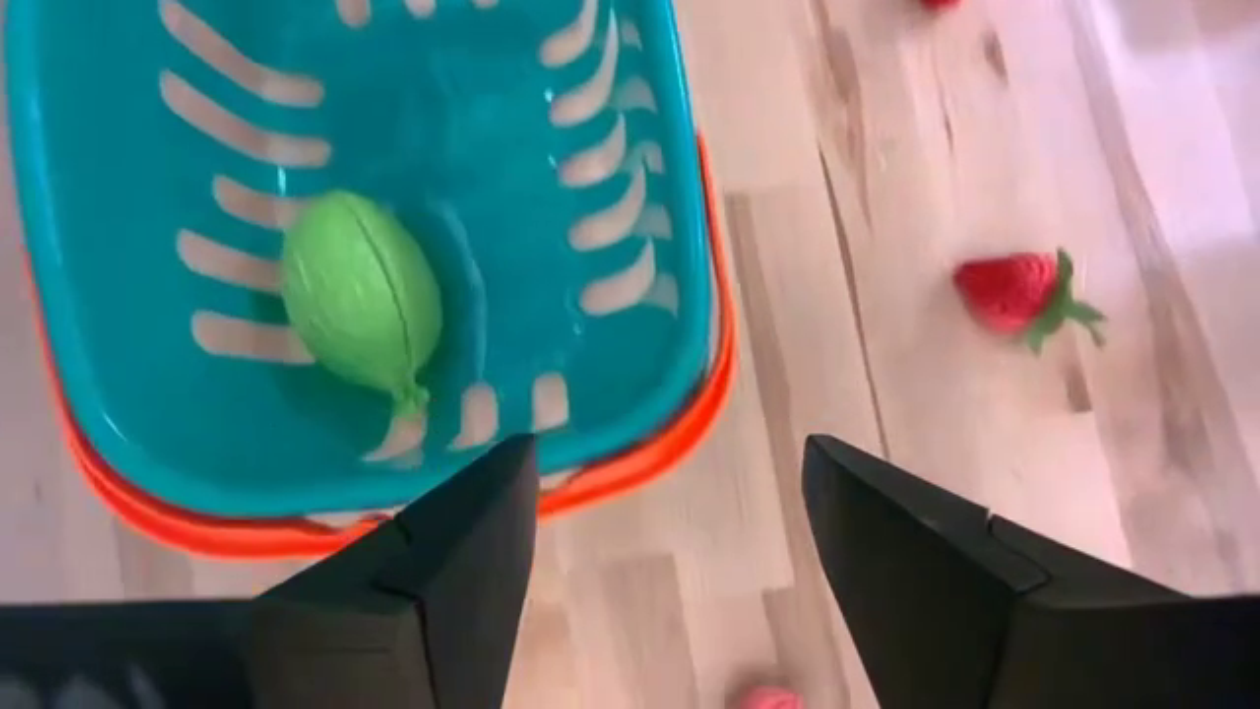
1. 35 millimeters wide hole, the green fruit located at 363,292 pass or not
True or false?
false
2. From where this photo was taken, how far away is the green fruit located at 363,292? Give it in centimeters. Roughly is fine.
20 centimeters
